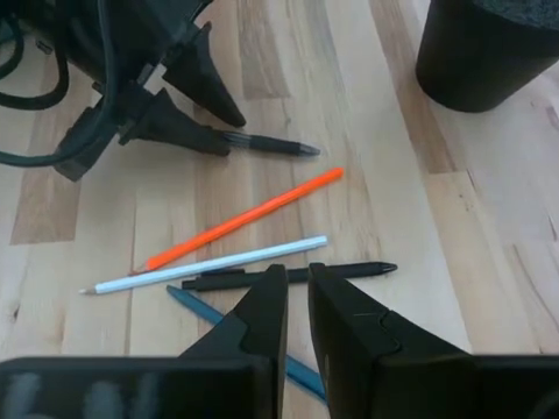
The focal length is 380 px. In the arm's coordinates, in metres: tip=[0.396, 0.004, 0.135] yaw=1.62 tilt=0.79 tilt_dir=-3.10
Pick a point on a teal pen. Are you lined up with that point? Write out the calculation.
Teal pen: pixel (299, 373)
Where the gripper would land, going straight down: (274, 337)
Gap right in the picture ≈ 0.016 m
Gap up in the picture ≈ -0.022 m
Picture right, in the arm's axes = (cos(yaw), sin(yaw)) = (cos(1.62), sin(1.62)) = (-0.049, 0.999)
Picture up, in the arm's axes = (-sin(yaw), cos(yaw)) = (-0.999, -0.049)
Move = gap right * picture right + gap up * picture up = 0.016 * (-0.049, 0.999) + (-0.022) * (-0.999, -0.049) = (0.021, 0.017) m
New position = tip + move = (0.396, 0.004) + (0.021, 0.017) = (0.417, 0.021) m
Distance to move = sqrt(0.021^2 + 0.017^2) = 0.027 m
Lined up (within 0.02 m)? 0.027 >= 0.02, so no
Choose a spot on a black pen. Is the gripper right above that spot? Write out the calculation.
Black pen: pixel (261, 143)
Where the gripper would land, going straight down: (274, 337)
Gap right in the picture ≈ -0.009 m
Gap up in the picture ≈ 0.148 m
Picture right, in the arm's axes = (cos(yaw), sin(yaw)) = (cos(1.62), sin(1.62)) = (-0.049, 0.999)
Picture up, in the arm's axes = (-sin(yaw), cos(yaw)) = (-0.999, -0.049)
Move = gap right * picture right + gap up * picture up = -0.009 * (-0.049, 0.999) + 0.148 * (-0.999, -0.049) = (-0.147, -0.016) m
New position = tip + move = (0.396, 0.004) + (-0.147, -0.016) = (0.249, -0.012) m
Distance to move = sqrt((-0.147)^2 + (-0.016)^2) = 0.148 m
Lined up (within 0.02 m)? 0.148 >= 0.02, so no
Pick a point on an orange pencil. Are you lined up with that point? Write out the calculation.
Orange pencil: pixel (333, 175)
Where the gripper would land, going straight down: (274, 337)
Gap right in the picture ≈ 0.047 m
Gap up in the picture ≈ 0.119 m
Picture right, in the arm's axes = (cos(yaw), sin(yaw)) = (cos(1.62), sin(1.62)) = (-0.049, 0.999)
Picture up, in the arm's axes = (-sin(yaw), cos(yaw)) = (-0.999, -0.049)
Move = gap right * picture right + gap up * picture up = 0.047 * (-0.049, 0.999) + 0.119 * (-0.999, -0.049) = (-0.121, 0.041) m
New position = tip + move = (0.396, 0.004) + (-0.121, 0.041) = (0.275, 0.045) m
Distance to move = sqrt((-0.121)^2 + 0.041^2) = 0.128 m
Lined up (within 0.02 m)? 0.128 >= 0.02, so no
